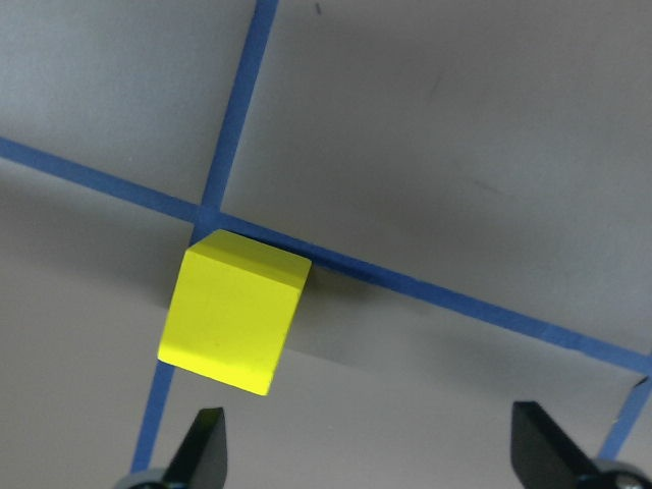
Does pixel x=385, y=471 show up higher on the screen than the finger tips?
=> No
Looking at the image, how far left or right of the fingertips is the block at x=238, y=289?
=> Left by 4.9 centimeters
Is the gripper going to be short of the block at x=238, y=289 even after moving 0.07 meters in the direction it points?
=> No
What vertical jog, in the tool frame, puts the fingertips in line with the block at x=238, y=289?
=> Up by 3.7 centimeters
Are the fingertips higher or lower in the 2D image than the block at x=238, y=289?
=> Lower
